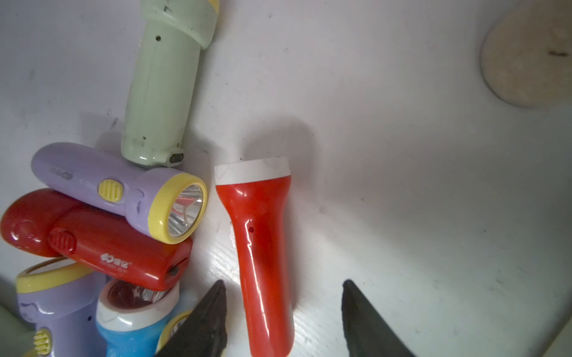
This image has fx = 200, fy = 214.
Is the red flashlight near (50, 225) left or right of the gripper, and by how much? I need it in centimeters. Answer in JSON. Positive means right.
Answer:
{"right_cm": -15.9}
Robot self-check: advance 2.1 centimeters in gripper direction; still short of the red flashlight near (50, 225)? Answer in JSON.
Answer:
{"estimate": true}
